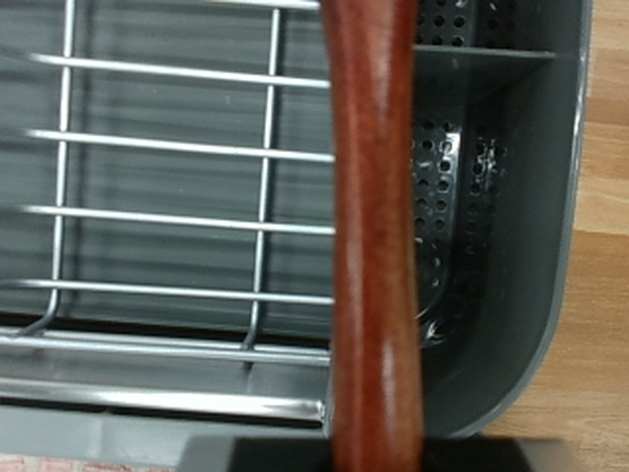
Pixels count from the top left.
What's the distance to the spot at (280, 26) from the camera position? In cm, please. Just the number.
25.3
Tell me the distance from the camera to the spot at (175, 339). In cm, please. Just the number.
24.7
Judging from the image, how far is the spot at (54, 362) from the spot at (207, 18)? In cm, please. Just the number.
15.3
Let me check the distance from the spot at (500, 97) to the spot at (154, 221). In cm, please. Just the number.
14.6
Next, the distance between the spot at (280, 26) and the spot at (323, 242). In cm, please. Just the number.
9.4
From this vantage point, how far off is the spot at (154, 221)? In cm, please. Just the number.
25.3
Distance of the spot at (500, 97) from the lens? In cm, please. Just the number.
19.8
